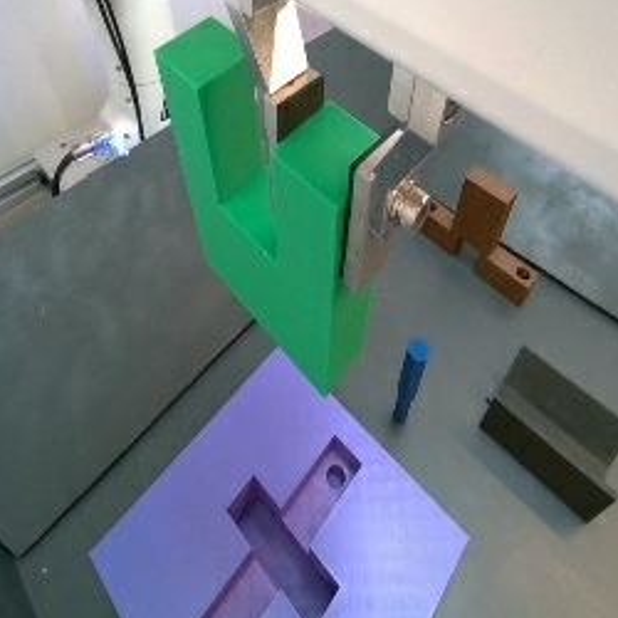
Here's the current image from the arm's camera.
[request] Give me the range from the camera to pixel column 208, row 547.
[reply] 32.5 cm
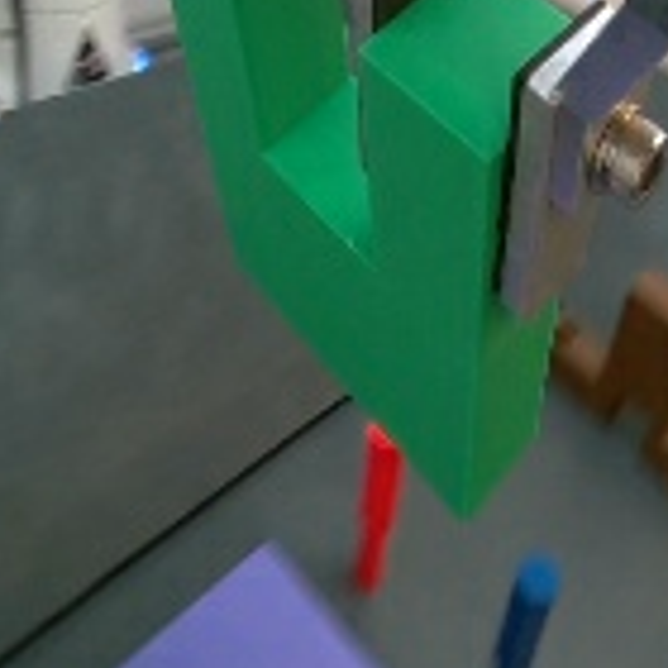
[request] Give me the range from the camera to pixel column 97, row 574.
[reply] 44.6 cm
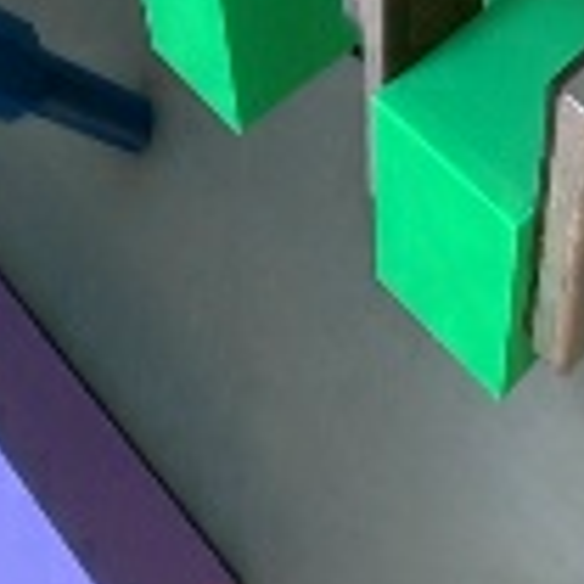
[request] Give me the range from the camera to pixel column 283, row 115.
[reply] 27.7 cm
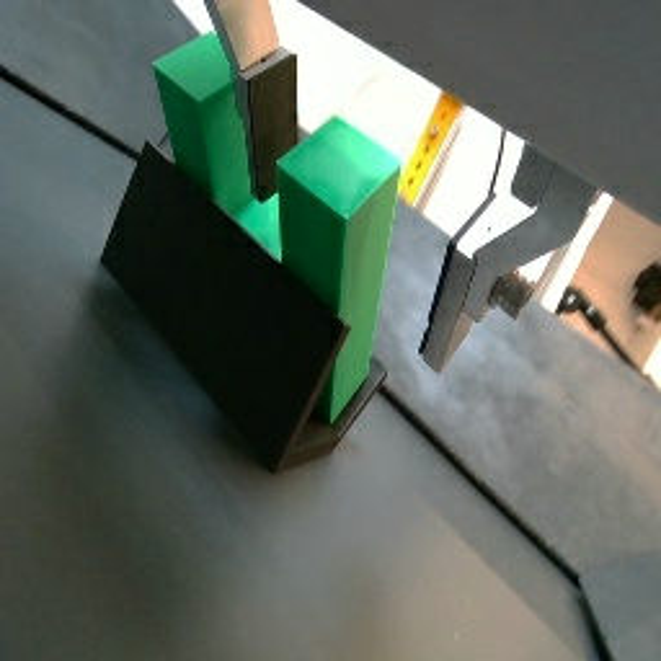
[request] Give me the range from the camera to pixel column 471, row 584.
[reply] 18.5 cm
